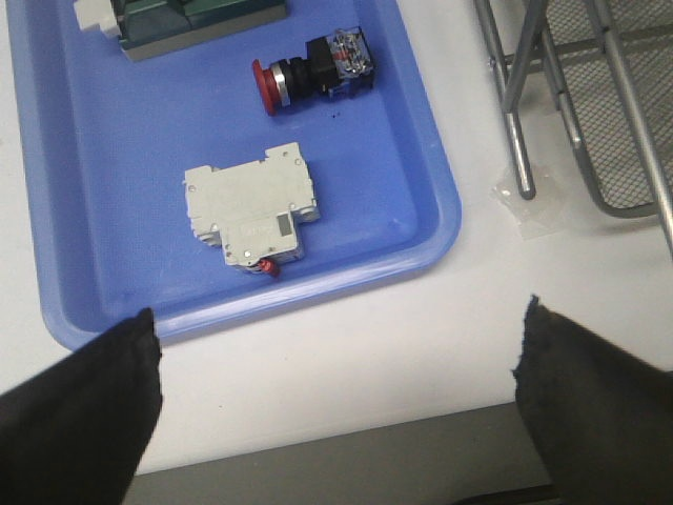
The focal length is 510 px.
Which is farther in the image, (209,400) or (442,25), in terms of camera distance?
(442,25)

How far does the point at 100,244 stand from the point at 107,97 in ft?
0.355

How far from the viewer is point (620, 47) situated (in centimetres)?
22.0

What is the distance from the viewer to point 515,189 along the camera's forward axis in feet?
1.123

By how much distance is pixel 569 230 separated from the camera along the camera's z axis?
0.334 metres

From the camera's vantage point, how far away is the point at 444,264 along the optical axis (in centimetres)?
33.3

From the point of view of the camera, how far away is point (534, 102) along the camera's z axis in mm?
356

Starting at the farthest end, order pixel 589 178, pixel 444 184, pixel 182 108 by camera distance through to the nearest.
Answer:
1. pixel 182 108
2. pixel 444 184
3. pixel 589 178

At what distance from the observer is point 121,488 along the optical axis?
0.277ft

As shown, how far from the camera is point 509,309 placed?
1.066 ft

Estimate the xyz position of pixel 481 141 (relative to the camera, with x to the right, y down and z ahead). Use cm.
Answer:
(9.8, -5.9, 35.1)

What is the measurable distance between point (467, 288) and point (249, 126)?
18.4 centimetres

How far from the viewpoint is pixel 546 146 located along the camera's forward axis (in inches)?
13.71

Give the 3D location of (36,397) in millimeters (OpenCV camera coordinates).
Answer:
(-39, 22, 67)

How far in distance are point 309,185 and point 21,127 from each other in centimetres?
19.9

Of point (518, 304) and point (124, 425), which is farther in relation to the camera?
point (518, 304)

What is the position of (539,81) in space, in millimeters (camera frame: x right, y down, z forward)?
(140, -102, 359)

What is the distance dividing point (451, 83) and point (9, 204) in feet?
1.050

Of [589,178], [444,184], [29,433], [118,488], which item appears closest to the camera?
[29,433]

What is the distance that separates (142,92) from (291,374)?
0.224m

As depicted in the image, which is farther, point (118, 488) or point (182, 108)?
point (182, 108)

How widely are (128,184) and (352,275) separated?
170mm

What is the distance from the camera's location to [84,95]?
0.373 m
